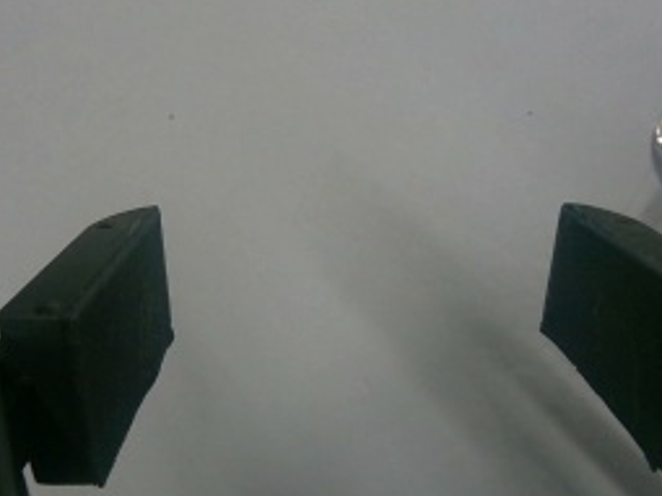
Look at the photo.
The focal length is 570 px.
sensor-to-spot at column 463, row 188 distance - 15 cm.
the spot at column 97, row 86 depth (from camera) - 20 cm.
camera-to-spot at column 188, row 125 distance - 18 cm.
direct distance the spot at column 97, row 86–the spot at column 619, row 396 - 19 cm.
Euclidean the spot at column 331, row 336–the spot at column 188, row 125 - 9 cm.
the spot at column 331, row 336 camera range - 15 cm.
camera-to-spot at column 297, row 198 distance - 16 cm.
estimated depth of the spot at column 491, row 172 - 15 cm.
